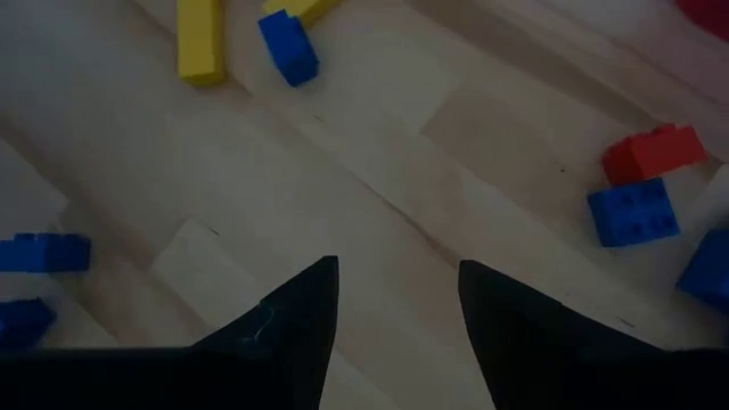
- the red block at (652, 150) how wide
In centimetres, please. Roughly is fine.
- 2cm
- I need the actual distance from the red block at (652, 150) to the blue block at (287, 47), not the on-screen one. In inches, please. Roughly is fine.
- 8in
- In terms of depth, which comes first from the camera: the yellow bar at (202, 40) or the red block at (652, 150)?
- the red block
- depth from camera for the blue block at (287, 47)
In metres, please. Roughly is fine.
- 0.22m
